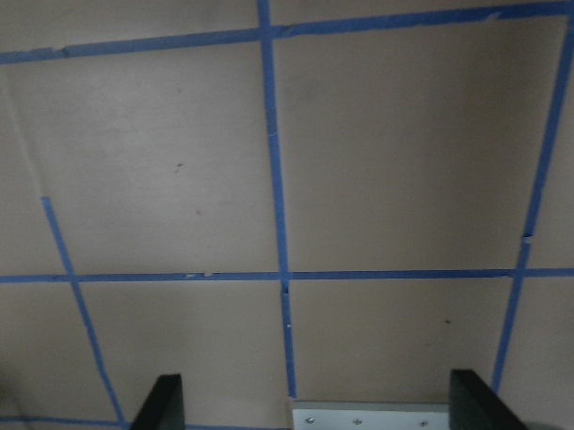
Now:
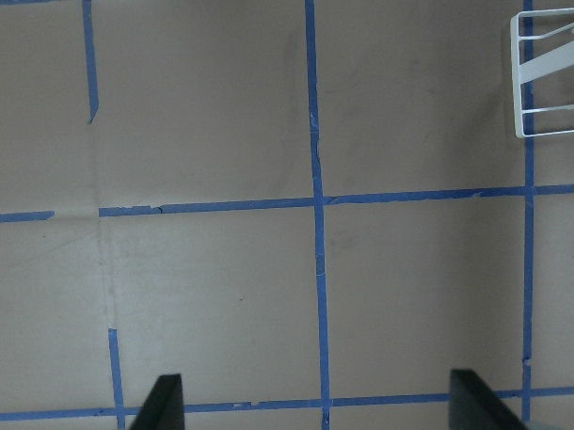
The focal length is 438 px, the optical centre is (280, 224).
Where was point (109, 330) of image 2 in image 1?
[41, 198]
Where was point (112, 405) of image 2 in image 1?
[64, 272]
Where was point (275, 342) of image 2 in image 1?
[224, 213]
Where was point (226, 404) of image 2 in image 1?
[178, 274]
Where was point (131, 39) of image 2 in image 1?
out of view
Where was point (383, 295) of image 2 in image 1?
[352, 160]
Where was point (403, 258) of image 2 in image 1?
[379, 112]
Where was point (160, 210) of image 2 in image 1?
[64, 53]
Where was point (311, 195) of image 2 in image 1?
[256, 24]
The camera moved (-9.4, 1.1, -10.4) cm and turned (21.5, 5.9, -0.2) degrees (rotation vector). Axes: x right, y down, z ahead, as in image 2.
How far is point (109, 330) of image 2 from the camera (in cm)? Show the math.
Same point in image 1: (41, 198)
Lens distortion: small
Without the rotation = (41, 198) rotated by (-21.5, -5.9, 0.2) degrees = (-36, 370)
Shift in x = -36 − 109 = -145 px
Pixels from centre = -36 − 280 = -316 px
Depth = (focal length × move right − pixels from centre × move ahead) / shift = (438 × (-9.4) − (-316) × (-10.4)) / (-145) = (-4117.2 − 3286.4) / (-145) = -7403.6 / (-145) = 51.1 cm
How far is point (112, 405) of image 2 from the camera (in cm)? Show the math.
Same point in image 1: (64, 272)
Lens distortion: small
Without the rotation = (64, 272) rotated by (-21.5, -5.9, 0.2) degrees = (-29, 463)
Shift in x = -29 − 112 = -141 px
Pixels from centre = -29 − 280 = -309 px
Depth = (focal length × move right − pixels from centre × move ahead) / shift = (438 × (-9.4) − (-309) × (-10.4)) / (-141) = (-4117.2 − 3213.6) / (-141) = -7330.8 / (-141) = 52.0 cm
